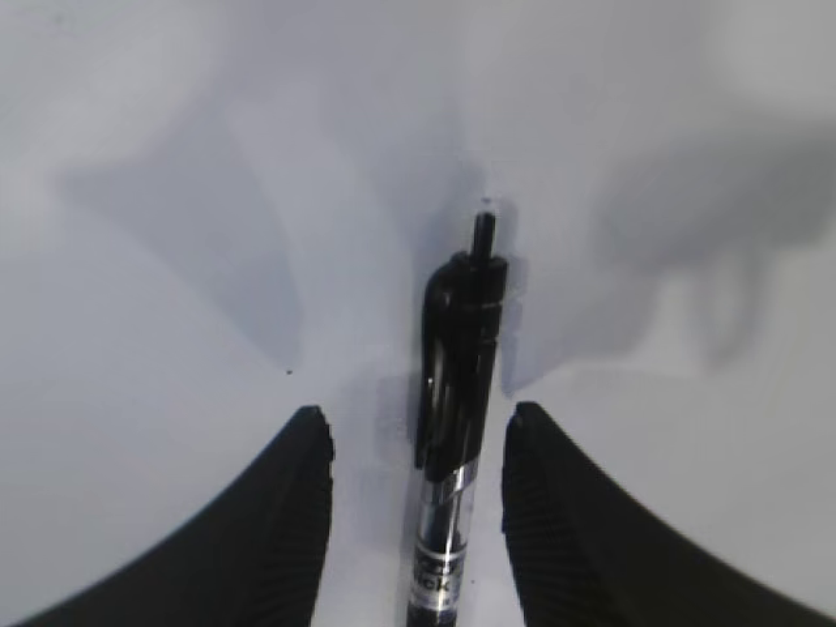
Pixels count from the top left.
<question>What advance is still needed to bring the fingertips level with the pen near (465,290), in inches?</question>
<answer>0.5</answer>
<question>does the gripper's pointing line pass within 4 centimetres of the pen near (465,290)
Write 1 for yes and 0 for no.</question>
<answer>1</answer>
